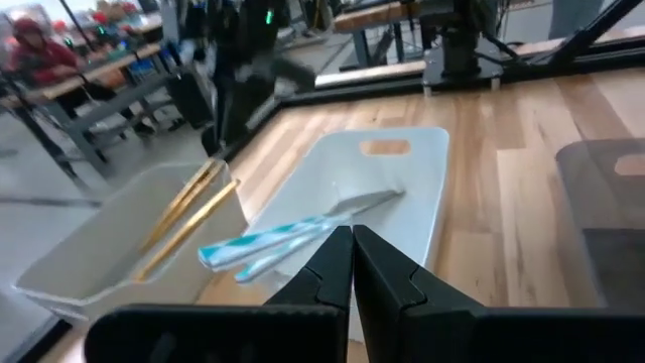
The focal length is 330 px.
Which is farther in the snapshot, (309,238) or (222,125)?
(222,125)

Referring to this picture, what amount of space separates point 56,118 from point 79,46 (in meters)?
0.868

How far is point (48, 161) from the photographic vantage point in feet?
12.594

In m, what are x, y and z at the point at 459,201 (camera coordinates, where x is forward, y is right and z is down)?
(0.342, 0.141, 0.017)

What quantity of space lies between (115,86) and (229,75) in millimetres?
4078

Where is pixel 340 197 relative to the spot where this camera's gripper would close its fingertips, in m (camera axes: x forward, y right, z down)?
(0.267, 0.008, -0.005)

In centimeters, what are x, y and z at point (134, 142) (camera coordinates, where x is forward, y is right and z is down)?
(387.1, -226.9, -50.1)

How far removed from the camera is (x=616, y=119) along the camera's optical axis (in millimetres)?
384

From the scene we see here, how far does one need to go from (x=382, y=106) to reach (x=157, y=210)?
403mm

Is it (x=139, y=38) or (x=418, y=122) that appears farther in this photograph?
(x=139, y=38)

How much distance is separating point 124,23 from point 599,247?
4.837 meters

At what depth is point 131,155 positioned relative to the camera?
11.456ft

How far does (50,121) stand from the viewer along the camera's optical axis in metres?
3.053

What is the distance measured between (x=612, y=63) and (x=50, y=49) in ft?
12.903

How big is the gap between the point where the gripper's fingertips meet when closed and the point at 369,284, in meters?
0.031

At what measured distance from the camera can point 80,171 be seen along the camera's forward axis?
3.496m

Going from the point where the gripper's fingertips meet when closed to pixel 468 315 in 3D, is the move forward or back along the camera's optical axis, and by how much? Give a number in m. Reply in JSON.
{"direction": "back", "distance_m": 0.071}

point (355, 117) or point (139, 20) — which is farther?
point (139, 20)

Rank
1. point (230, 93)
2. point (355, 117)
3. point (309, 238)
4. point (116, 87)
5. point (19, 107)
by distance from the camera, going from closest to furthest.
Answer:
point (309, 238), point (230, 93), point (355, 117), point (19, 107), point (116, 87)

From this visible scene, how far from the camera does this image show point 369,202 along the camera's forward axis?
1.213 ft

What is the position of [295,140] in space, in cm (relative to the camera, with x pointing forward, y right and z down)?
(57.3, -5.1, -7.7)

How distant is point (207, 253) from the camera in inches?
8.75

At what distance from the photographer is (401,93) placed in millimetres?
611

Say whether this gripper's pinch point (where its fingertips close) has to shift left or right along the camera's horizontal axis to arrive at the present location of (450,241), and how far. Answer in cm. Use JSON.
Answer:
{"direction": "right", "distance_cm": 10.7}

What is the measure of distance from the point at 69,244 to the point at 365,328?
373 mm

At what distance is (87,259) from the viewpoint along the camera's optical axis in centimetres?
35.1

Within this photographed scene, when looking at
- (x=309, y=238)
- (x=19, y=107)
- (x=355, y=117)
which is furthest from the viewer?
(x=19, y=107)
